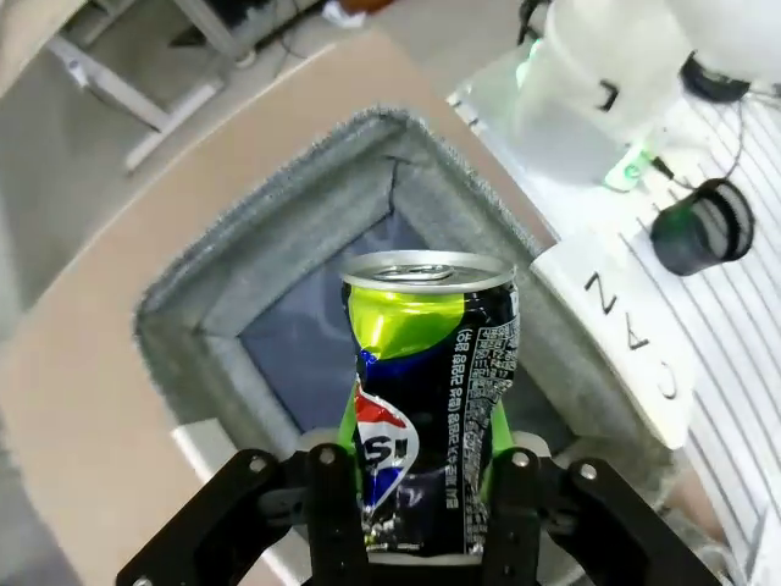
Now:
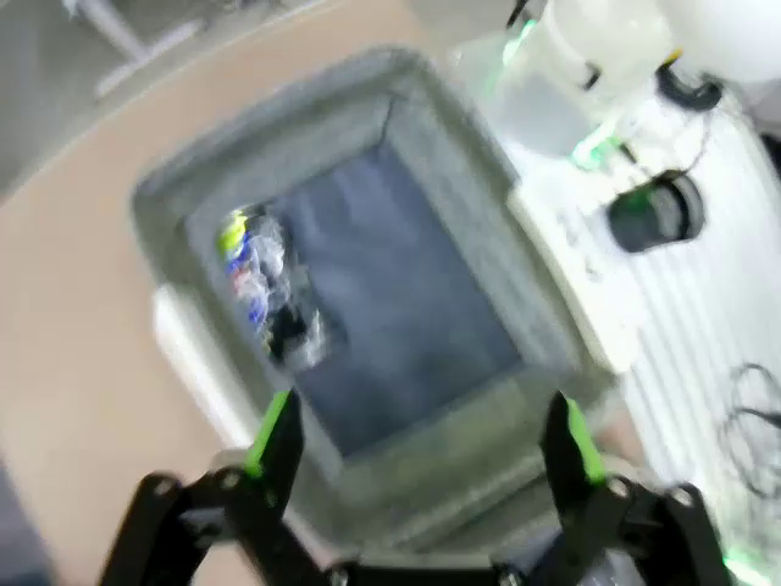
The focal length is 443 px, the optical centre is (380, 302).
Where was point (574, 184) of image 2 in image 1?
[613, 214]
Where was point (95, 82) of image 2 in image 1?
[124, 155]
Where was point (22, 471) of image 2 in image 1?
out of view
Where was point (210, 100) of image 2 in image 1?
[215, 188]
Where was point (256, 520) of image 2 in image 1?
on the gripper
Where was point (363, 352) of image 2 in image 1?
hidden
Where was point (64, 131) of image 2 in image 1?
[100, 208]
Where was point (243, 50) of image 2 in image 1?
[240, 128]
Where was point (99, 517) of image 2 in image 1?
out of view
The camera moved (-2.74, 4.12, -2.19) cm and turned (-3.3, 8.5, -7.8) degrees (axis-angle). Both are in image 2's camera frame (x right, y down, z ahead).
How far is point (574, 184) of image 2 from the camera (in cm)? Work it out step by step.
Same point in image 1: (613, 214)
Lens distortion: too large to triangulate
Estimated depth ≈ 40.0 cm
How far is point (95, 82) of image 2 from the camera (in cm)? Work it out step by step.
Same point in image 1: (124, 155)
Lens distortion: too large to triangulate
Estimated depth ≈ 116.0 cm
